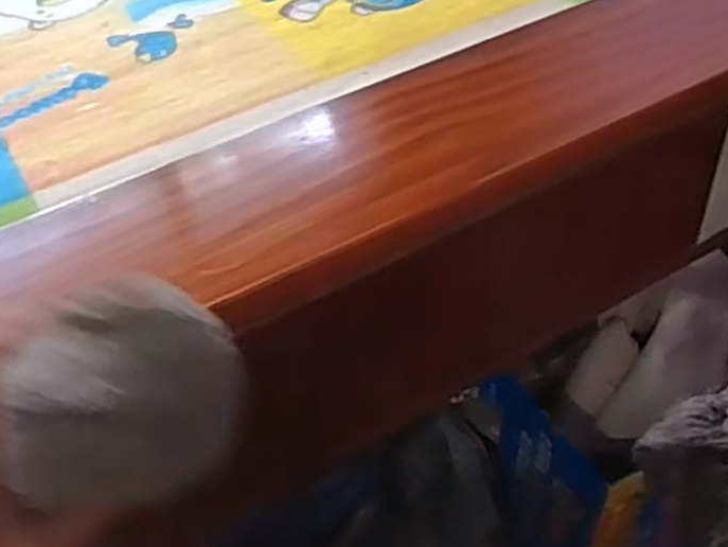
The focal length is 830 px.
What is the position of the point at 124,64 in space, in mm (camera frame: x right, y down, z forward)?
(-177, -154, 635)

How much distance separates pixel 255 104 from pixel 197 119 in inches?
1.63

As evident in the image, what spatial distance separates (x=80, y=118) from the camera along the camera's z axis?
0.588m

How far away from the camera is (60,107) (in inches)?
23.68

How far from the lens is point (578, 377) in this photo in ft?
2.732

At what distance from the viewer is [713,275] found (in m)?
0.887

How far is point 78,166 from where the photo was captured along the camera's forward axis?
0.547 metres

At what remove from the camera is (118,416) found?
11.41 inches

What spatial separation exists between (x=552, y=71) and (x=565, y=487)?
0.413 meters

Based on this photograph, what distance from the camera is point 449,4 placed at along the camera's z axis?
66.6 centimetres

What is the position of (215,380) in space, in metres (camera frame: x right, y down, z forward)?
(-0.054, 0.040, 0.306)

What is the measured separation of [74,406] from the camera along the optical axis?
0.288 m

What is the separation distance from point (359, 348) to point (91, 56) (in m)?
0.342

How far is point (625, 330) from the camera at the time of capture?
808 millimetres

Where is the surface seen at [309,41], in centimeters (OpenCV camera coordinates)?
(-4.0, -17.4, 64.3)
